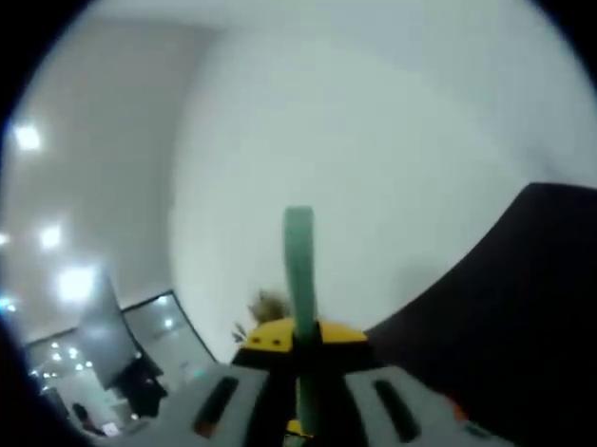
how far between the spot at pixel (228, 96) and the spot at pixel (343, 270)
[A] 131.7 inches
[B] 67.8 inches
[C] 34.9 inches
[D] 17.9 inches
[C] 34.9 inches
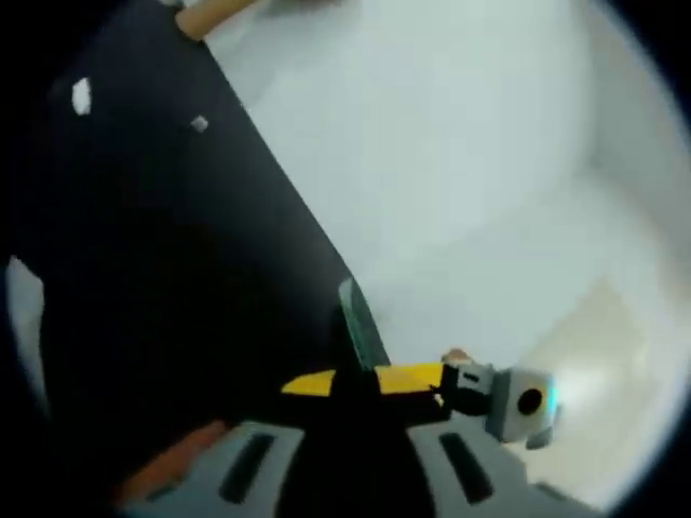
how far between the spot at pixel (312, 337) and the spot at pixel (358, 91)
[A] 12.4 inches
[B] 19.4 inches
[B] 19.4 inches
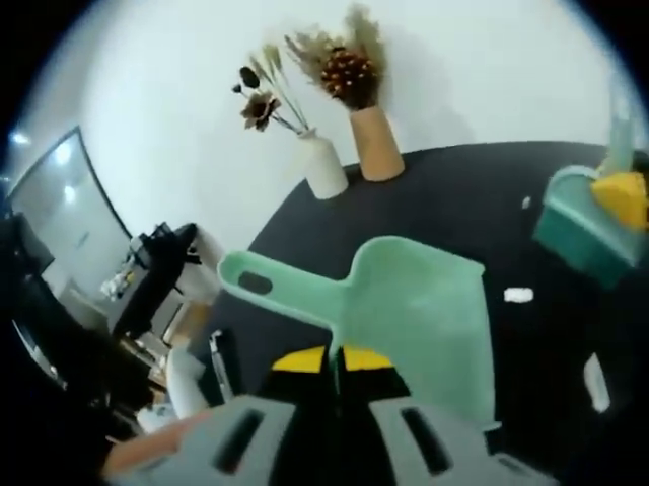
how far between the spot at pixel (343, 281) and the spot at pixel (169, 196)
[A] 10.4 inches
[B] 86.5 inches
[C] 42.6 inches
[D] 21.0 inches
[C] 42.6 inches
